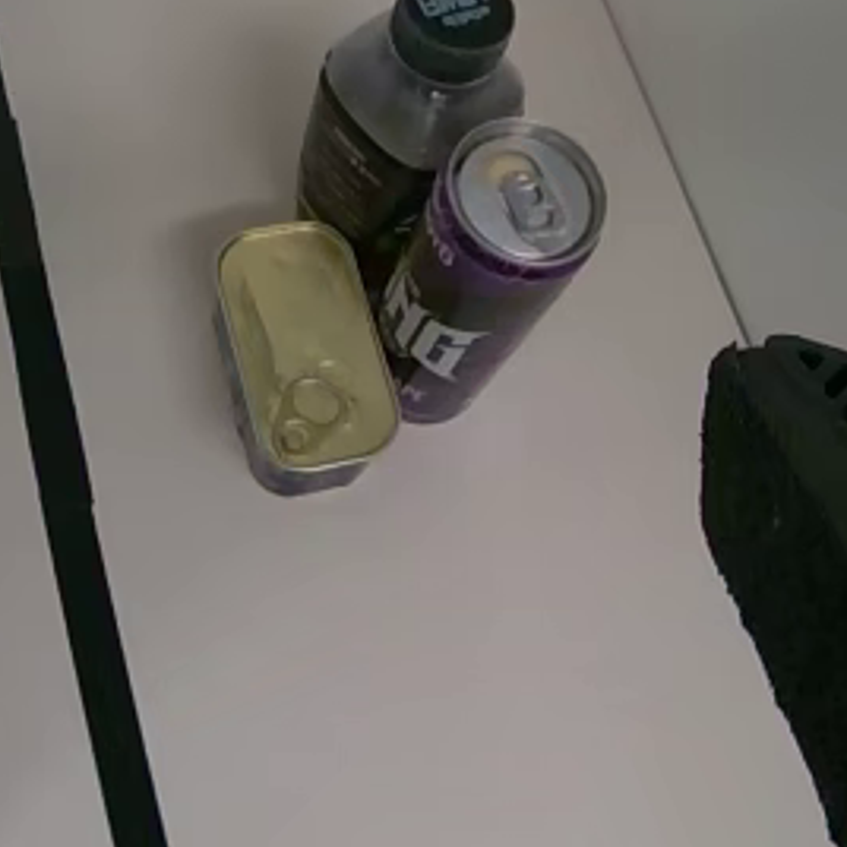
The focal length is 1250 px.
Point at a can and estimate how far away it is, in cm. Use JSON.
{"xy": [507, 232], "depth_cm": 39.7}
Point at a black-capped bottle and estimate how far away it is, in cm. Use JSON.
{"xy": [421, 74], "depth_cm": 42.0}
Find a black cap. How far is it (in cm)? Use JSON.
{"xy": [450, 20], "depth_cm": 40.9}
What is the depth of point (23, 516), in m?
0.476
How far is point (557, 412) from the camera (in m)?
0.540
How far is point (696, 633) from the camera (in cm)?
51.0
